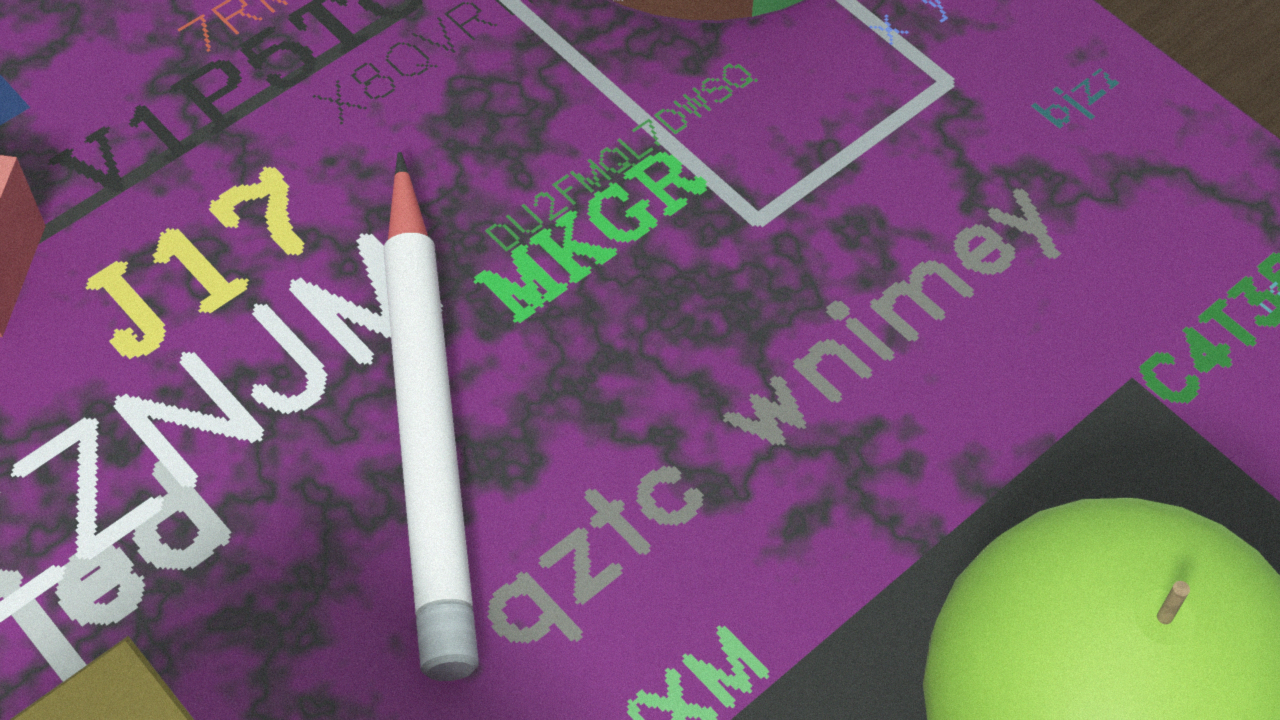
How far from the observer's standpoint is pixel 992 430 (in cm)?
38.0

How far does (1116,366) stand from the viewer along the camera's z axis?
1.273 ft

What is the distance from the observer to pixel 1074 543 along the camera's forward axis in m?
0.305

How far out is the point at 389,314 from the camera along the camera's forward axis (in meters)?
0.385

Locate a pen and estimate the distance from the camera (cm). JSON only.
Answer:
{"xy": [428, 443], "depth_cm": 36.5}

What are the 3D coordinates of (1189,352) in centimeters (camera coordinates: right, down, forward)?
(11.2, -0.2, 39.0)

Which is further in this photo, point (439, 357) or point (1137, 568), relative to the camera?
point (439, 357)

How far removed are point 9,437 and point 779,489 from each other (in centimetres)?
15.1

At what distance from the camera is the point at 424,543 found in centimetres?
35.4

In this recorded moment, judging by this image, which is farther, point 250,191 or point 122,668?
point 250,191

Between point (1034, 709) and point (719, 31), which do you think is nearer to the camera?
point (1034, 709)

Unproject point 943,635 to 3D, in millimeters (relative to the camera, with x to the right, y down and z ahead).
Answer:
(50, 45, 314)

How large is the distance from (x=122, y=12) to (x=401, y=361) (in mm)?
122

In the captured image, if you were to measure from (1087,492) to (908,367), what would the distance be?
0.043m

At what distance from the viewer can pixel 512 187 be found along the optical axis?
1.346ft

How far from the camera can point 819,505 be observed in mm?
370

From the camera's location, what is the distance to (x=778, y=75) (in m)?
0.428
